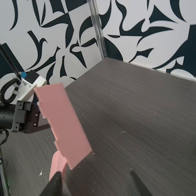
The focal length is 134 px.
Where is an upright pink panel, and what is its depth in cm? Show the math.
Location: (63, 123)
Edges: (46, 85), (80, 162)
Apparent span = √((80 - 46)² + (162 - 85)²) = 84 px
True span ≈ 9.6 cm
Distance from the camera = focal length · true span / apparent span = 134 · 9.6 / 84 = 15.3 cm
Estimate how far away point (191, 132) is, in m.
0.383
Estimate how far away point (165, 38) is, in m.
0.555
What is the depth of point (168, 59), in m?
0.591
